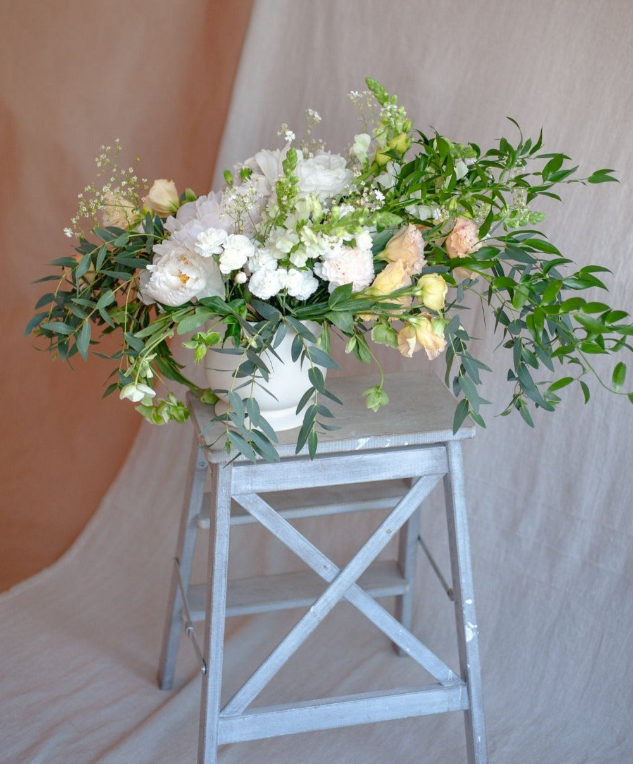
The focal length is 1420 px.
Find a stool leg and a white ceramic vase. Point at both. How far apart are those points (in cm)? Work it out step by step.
Stool leg: at (181, 568), depth: about 250.6 cm
White ceramic vase: at (269, 391), depth: about 201.1 cm
Difference in the image plane: about 35.9 cm
Depth difference = 250.6 - 201.1 = 49.5 cm
Distance = sqrt(difference in the image plane^2 + depth difference^2) = sqrt(35.9^2 + 49.5^2) = 61.1 cm
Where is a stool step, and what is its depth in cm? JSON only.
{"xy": [293, 591], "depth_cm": 250.9}
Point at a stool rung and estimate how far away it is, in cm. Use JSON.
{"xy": [342, 711], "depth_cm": 222.5}
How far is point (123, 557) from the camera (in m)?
2.963
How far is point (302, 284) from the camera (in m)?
1.961
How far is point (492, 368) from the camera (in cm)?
252.2
